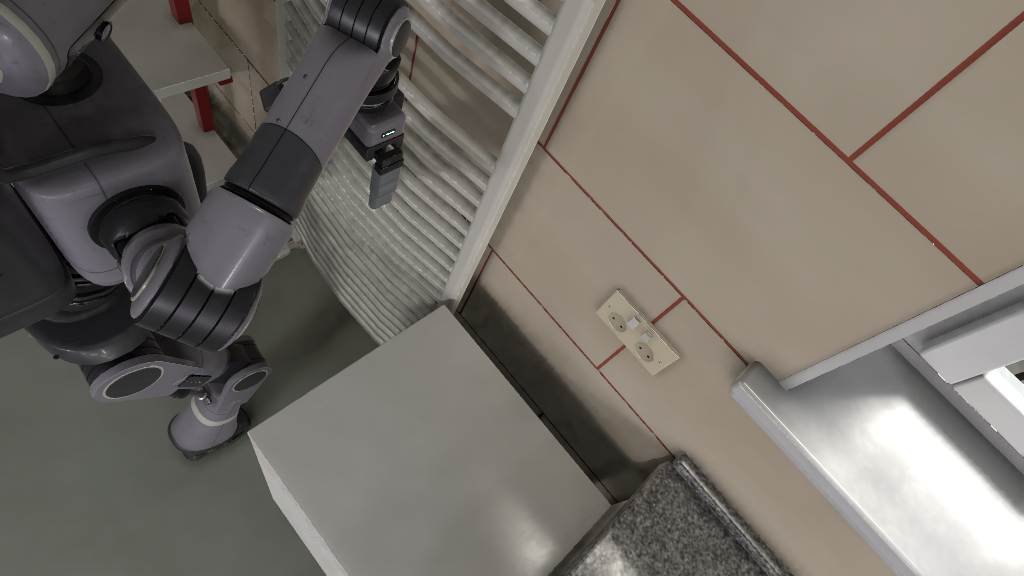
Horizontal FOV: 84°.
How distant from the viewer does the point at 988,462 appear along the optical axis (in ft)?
2.71

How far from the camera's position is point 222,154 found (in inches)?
69.76

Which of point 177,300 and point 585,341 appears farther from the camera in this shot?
point 585,341

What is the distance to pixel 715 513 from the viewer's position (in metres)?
0.99

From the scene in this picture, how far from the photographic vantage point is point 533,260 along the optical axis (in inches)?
41.87

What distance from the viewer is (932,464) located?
794 mm

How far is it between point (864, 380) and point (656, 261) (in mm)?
350

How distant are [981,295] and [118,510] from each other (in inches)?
74.40

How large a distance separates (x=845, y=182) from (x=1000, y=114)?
13.6 centimetres

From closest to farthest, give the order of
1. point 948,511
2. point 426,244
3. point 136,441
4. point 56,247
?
point 948,511
point 56,247
point 426,244
point 136,441

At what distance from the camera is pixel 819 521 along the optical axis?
0.86 m

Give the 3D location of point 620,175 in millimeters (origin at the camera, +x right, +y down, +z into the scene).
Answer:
(154, -160, 806)

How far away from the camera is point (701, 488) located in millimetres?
990

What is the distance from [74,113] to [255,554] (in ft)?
4.26

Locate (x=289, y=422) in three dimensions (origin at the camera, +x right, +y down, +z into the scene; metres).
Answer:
(-0.373, 0.226, 0.950)

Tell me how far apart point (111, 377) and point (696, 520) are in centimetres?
103.4

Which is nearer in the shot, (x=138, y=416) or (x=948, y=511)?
(x=948, y=511)

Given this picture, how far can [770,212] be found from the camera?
0.67 metres

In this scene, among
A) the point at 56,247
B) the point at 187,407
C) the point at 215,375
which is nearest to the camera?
the point at 56,247

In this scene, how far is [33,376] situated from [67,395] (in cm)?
10.9

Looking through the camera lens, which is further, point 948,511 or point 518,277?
point 518,277

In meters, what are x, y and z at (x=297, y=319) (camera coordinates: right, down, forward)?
(-0.723, 0.106, 1.909)

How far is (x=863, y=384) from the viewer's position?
0.83m
